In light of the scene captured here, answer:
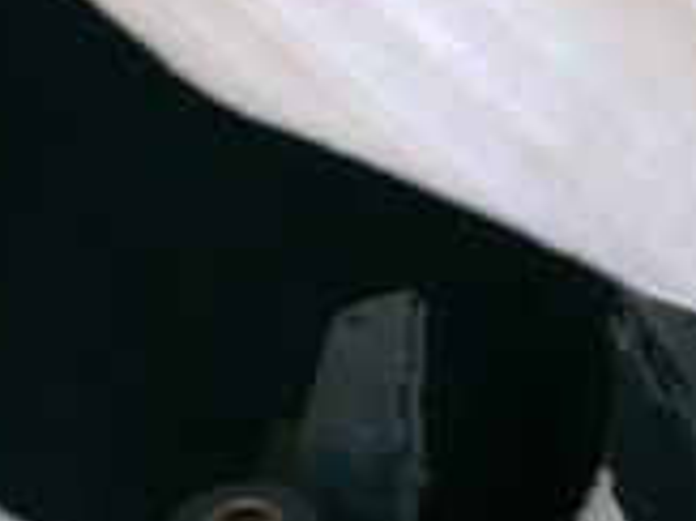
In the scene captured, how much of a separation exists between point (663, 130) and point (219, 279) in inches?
3.19

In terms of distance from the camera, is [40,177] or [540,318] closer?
[540,318]

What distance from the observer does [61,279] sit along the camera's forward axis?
16.9 centimetres

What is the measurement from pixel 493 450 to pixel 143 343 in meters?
0.063

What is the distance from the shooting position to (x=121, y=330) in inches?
6.46

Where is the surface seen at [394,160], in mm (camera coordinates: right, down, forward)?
(9, -17, 163)

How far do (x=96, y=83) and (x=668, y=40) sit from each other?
10.5 centimetres

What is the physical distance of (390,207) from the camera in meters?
0.162

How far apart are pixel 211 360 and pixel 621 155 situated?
0.078 metres

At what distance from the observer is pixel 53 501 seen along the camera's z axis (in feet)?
0.482

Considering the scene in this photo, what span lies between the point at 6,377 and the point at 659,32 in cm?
12.8

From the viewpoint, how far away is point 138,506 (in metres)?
0.145

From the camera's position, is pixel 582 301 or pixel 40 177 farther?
pixel 40 177

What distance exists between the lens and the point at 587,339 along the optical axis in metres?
0.148

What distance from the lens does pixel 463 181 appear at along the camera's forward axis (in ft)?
0.522

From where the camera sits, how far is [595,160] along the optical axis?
0.513ft

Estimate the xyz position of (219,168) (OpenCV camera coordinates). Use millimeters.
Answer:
(-23, -16, 171)

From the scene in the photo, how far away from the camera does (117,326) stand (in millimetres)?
164

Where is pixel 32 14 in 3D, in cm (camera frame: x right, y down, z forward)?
(-6.0, -4.7, 18.7)

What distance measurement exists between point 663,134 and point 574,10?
1.11 inches
